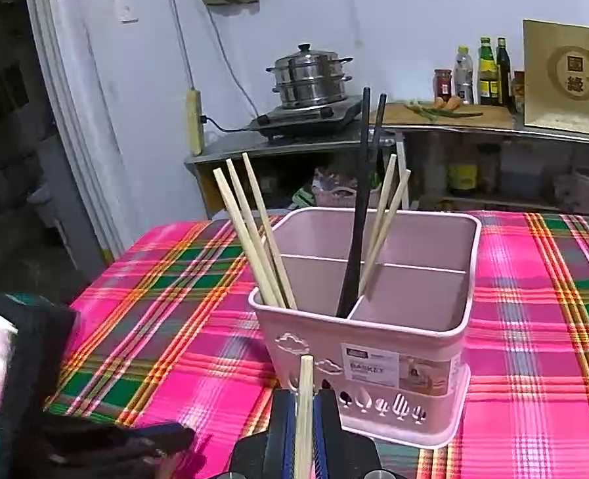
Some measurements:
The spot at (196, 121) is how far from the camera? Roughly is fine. 138 cm.
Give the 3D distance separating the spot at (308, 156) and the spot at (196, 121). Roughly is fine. 42 cm.
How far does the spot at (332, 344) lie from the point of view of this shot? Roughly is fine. 25 cm.
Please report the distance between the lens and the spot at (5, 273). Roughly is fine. 255 cm.
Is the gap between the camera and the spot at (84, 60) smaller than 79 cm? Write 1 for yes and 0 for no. 0
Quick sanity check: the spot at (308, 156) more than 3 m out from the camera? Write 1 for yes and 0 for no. 0
